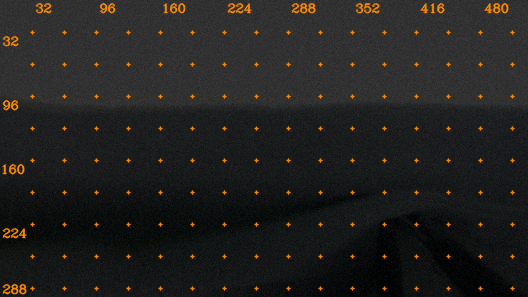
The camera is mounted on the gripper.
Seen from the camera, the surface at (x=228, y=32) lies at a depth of 10.7 centimeters.
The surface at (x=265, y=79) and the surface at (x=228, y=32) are 1.7 centimeters apart.
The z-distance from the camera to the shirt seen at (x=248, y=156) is 10.8 centimeters.
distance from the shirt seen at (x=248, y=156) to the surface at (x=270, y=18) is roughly 4.2 centimeters
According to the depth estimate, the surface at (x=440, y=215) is 11.5 centimeters from the camera.
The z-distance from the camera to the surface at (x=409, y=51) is 12.4 centimeters.
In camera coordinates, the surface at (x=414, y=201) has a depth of 11.4 centimeters.
